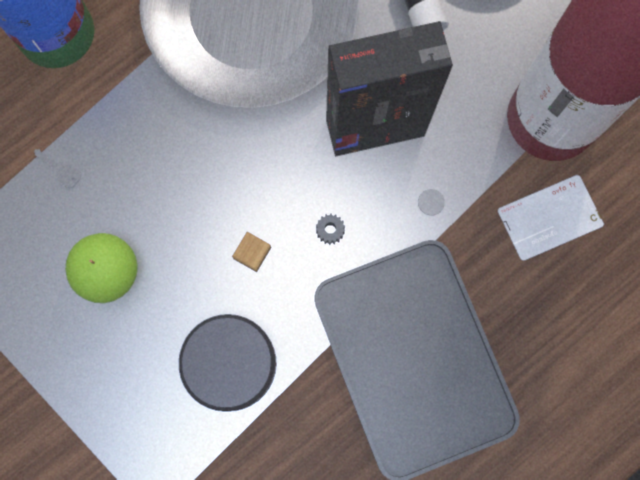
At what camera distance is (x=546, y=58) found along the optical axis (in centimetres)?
69.6

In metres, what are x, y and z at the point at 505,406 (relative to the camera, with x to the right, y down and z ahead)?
(0.167, 0.150, 0.785)

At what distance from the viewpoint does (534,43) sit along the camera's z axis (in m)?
0.85

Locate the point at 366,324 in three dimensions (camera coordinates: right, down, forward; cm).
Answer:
(4.3, 7.7, 79.9)

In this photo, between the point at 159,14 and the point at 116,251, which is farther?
the point at 159,14

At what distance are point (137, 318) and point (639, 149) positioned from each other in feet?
1.64

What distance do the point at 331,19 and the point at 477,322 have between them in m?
0.32

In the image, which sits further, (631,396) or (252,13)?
(252,13)

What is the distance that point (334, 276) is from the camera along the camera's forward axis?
0.80m

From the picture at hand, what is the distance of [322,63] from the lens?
32.73 inches

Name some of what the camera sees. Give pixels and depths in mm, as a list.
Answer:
- card (550, 217): 821 mm
- can (227, 363): 760 mm

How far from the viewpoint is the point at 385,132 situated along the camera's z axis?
31.16 inches

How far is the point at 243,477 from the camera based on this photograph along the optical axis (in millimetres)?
776

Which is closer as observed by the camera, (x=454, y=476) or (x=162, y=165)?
(x=454, y=476)

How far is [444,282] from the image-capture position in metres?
0.81

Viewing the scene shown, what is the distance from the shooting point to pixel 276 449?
2.560ft

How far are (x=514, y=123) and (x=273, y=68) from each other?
0.771 ft

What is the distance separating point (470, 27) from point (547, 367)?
33.6 cm
